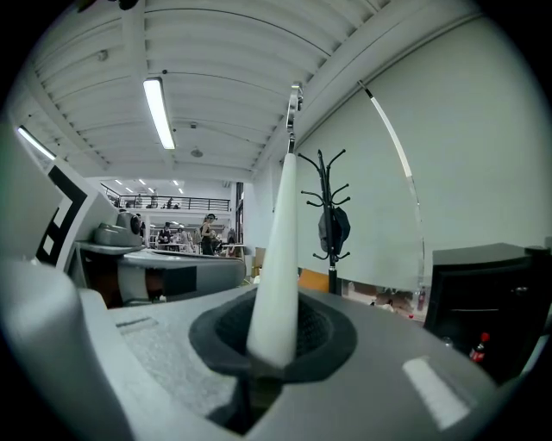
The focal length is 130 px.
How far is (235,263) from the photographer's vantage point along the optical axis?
112 millimetres

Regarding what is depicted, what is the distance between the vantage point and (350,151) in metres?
1.073

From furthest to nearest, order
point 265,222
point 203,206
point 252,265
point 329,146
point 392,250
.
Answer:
point 203,206
point 252,265
point 265,222
point 329,146
point 392,250

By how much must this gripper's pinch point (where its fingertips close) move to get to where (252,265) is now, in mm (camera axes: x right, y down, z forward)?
(-599, 1097, 3013)

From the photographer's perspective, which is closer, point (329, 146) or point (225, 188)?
point (329, 146)

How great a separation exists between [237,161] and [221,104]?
1458mm

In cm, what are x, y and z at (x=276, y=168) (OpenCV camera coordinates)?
(-0.2, -96.6, 234.1)

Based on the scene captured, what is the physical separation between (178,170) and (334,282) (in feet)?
11.695

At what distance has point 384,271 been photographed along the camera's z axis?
2.566 ft

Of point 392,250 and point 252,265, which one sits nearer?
point 392,250

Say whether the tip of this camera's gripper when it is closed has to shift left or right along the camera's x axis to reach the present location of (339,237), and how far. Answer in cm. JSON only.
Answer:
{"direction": "right", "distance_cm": 36.9}

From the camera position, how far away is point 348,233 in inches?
27.11

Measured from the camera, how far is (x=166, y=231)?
11.022ft

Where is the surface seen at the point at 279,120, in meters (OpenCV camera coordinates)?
(0.038, -1.556, 1.736)

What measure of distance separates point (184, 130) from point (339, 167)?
240.4cm

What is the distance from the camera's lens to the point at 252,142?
87.09 inches

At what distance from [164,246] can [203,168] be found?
2.782 m

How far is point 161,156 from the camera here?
1939mm

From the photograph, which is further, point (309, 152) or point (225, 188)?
point (225, 188)

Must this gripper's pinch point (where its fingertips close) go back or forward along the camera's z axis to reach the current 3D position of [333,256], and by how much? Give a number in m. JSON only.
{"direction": "forward", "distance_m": 0.602}

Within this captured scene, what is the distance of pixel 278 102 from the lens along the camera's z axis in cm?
141.3

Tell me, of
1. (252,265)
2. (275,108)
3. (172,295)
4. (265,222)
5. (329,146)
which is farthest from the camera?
(252,265)

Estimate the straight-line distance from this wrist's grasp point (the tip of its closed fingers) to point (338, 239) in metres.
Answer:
0.702

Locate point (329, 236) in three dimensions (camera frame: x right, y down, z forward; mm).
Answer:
(312, 99, 740)

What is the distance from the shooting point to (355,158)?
102.8cm

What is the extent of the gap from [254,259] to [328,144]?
2.729m

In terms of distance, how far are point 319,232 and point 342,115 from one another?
1.309 metres
